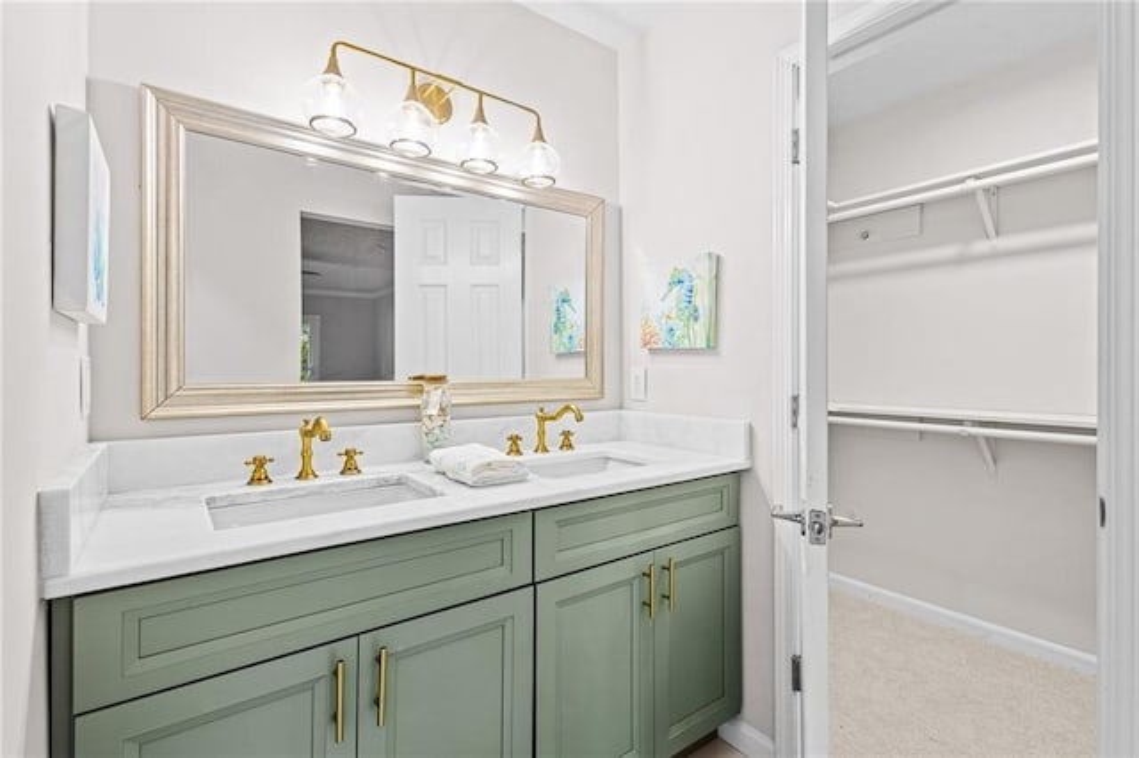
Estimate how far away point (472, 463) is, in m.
1.505
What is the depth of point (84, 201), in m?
0.932
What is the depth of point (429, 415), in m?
1.804
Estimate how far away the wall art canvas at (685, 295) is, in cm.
206.2
